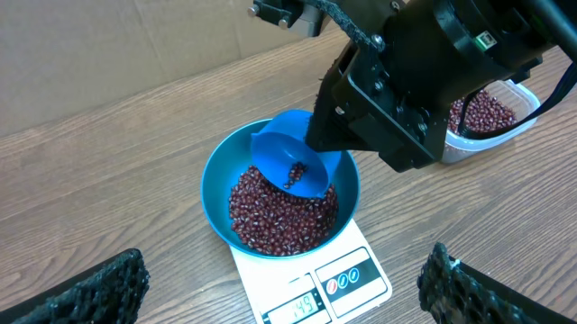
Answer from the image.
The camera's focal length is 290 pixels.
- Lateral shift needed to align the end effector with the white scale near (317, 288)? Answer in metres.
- right by 0.033 m
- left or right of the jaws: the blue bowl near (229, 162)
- left
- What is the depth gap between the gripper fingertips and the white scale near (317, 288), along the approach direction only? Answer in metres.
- roughly 0.163 m
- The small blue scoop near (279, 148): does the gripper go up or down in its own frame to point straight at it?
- down
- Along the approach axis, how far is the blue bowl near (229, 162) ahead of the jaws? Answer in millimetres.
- roughly 249 mm
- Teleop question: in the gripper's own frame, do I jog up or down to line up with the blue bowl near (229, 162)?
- down
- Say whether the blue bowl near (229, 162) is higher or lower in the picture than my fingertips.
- higher
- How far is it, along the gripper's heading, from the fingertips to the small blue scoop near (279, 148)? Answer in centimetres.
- roughly 19.7 cm
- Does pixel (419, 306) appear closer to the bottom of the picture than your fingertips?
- yes
